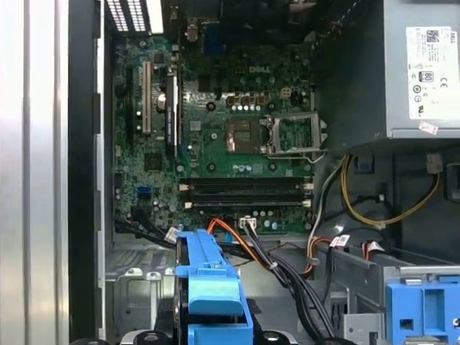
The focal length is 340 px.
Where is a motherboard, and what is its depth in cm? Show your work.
Location: (217, 128)
Edges: (114, 130), (320, 141)
Span in pixels = sqrt((320 - 114)**2 + (141 - 130)**2) = 206 px
Real span ~ 24.5 cm
Distance from the camera = focal length * real span / span in pixels = 340 * 24.5 / 206 = 40.4 cm
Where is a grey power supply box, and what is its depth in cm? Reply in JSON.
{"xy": [388, 76], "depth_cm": 28.0}
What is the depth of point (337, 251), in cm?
34.2
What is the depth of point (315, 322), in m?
0.320
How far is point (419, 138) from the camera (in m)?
0.281
